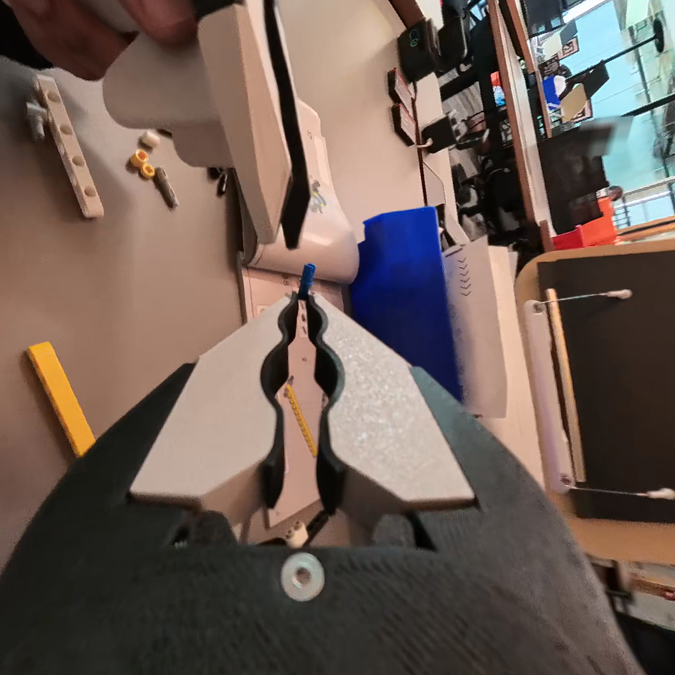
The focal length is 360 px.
[INFO] additional distance the surface at (536, 92) beyond the surface at (94, 183): 389 centimetres
[INFO] additional distance the surface at (465, 105) beyond the surface at (289, 9): 391 centimetres
[INFO] additional distance the surface at (204, 71) beyond the surface at (61, 485): 5 centimetres
[INFO] depth of the surface at (515, 83): 189 centimetres
[INFO] estimated 3D distance, the surface at (94, 183) to the surface at (61, 485): 17 centimetres
